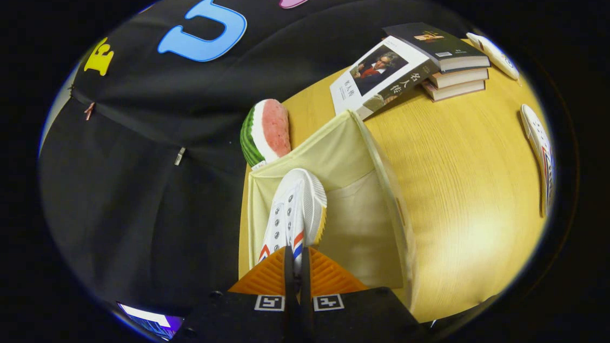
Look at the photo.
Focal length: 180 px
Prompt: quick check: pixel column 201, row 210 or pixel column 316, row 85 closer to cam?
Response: pixel column 316, row 85

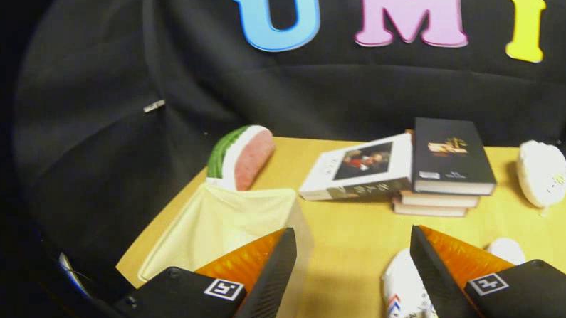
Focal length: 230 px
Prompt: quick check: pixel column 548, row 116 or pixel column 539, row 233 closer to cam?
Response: pixel column 539, row 233

